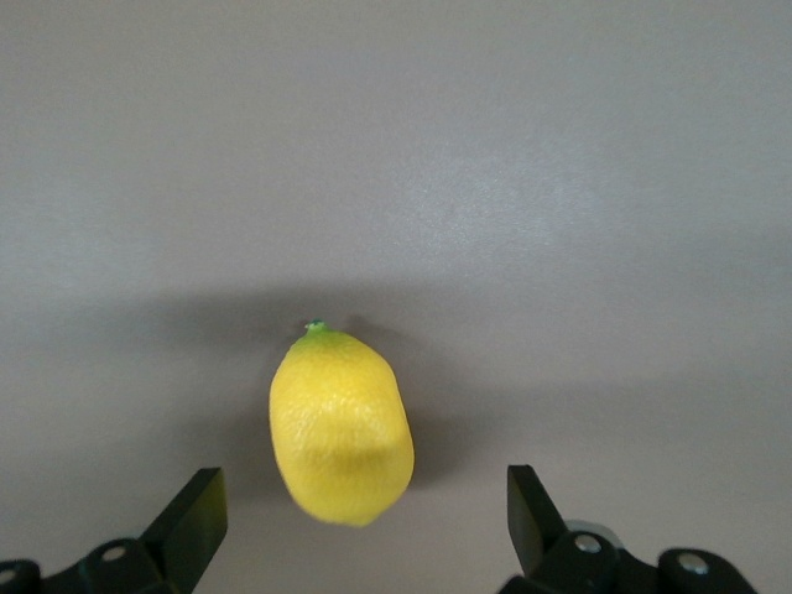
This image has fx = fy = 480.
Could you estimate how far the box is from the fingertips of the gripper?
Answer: Not visible
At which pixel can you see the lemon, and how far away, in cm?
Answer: 342,425, 19.3 cm
